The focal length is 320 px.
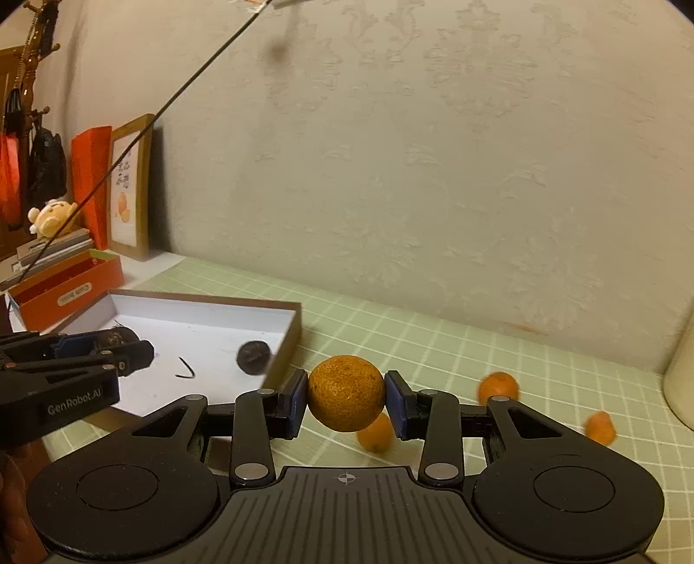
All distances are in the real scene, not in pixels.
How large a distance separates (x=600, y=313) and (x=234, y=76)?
70.3 centimetres

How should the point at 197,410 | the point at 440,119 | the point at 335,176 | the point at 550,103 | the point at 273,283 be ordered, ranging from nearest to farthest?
the point at 197,410 < the point at 550,103 < the point at 440,119 < the point at 335,176 < the point at 273,283

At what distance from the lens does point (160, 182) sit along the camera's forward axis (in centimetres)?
65.6

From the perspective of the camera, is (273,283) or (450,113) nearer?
(450,113)

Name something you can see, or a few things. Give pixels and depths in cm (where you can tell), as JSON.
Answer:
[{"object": "green checked cloth", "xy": [433, 347], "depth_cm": 38.4}, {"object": "box wall", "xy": [286, 334]}, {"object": "dark fruit", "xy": [254, 356], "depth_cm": 32.3}]

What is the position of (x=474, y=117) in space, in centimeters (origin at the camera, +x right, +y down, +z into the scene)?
(15.8, -22.7, 33.7)

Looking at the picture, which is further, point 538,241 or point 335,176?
point 335,176

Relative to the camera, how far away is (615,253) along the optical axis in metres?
0.31

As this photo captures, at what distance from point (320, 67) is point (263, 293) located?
36.3cm

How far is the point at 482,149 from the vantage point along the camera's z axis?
351mm

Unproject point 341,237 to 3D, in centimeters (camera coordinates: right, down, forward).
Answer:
(-1.0, -9.6, 49.6)

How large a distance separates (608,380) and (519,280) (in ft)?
0.61

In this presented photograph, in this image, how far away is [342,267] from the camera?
0.52 meters

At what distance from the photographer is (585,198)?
30.8cm

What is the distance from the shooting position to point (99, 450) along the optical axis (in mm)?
51

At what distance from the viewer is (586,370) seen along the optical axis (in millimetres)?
327

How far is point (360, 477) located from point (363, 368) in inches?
3.07

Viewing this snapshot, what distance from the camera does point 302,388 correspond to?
12.0 centimetres
